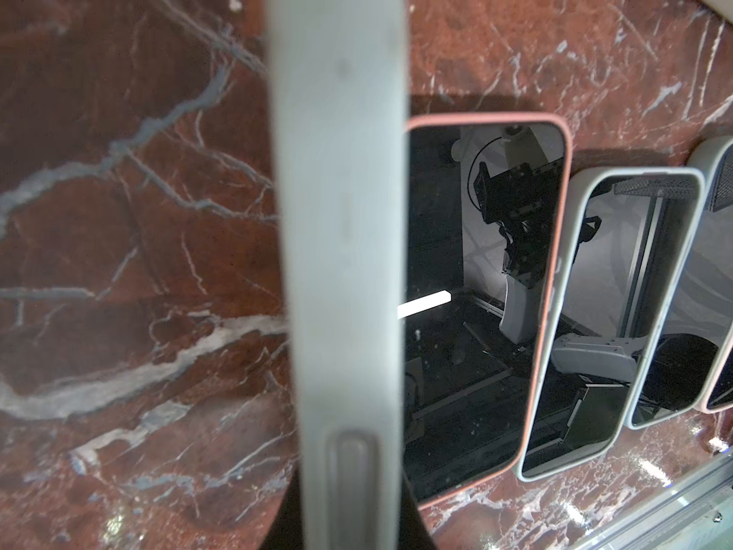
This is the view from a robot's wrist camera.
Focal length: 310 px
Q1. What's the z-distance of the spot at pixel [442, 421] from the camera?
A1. 131 mm

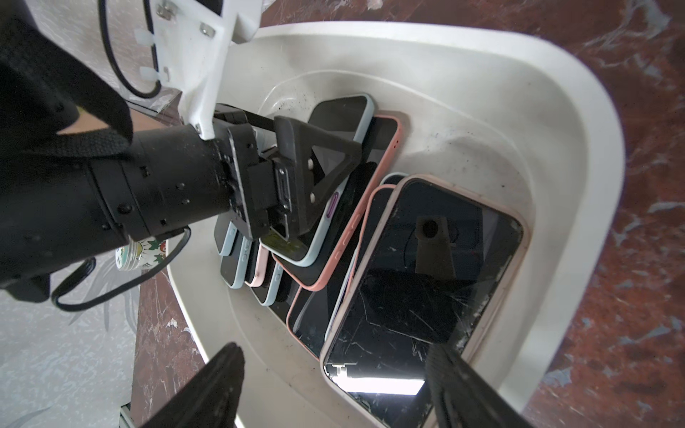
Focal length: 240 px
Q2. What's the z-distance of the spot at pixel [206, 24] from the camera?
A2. 124 mm

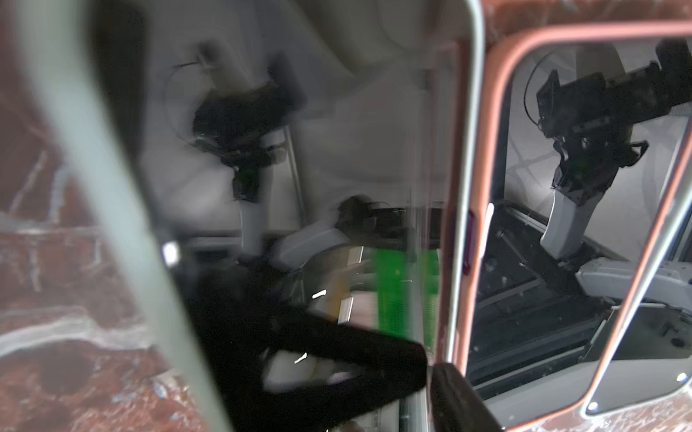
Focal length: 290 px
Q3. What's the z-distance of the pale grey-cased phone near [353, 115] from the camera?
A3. 73 mm

